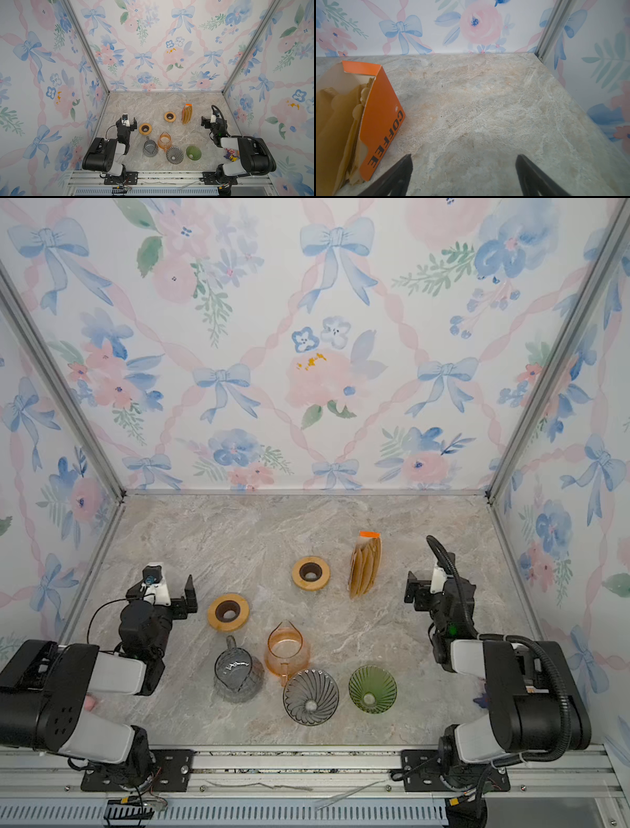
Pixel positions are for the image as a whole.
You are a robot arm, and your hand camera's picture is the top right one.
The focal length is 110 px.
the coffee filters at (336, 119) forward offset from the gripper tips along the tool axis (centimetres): 4.2
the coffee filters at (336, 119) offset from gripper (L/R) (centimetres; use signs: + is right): -14.6
